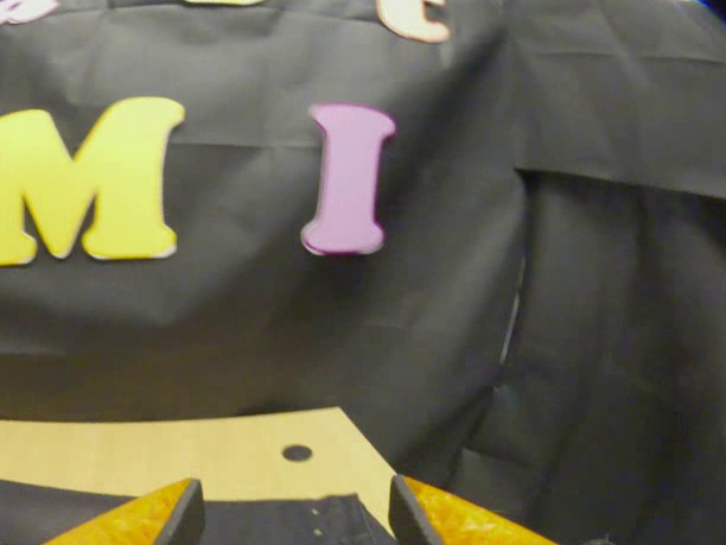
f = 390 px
In the comparison between point (x=497, y=172) and the pale wooden table @ (x=104, y=456), the closer to the camera is the pale wooden table @ (x=104, y=456).
The estimated distance from the pale wooden table @ (x=104, y=456) to point (x=139, y=81) is 28.3 inches.
With point (x=209, y=531) set to zero depth, point (x=446, y=141) sits at 16.3 inches.
Relative to the camera, point (x=224, y=88) sits at a depth of 21.6 inches.
Along the camera's viewing axis, point (x=83, y=411) is 19.9 inches out.
Of point (x=139, y=81) and point (x=547, y=407), the lower depth value goes to point (x=139, y=81).
The 3D distance between point (x=497, y=172) and point (x=209, y=531) comes to 36.5 inches.
Going straight from point (x=547, y=407) to point (x=83, y=411) covers 38.7 inches.
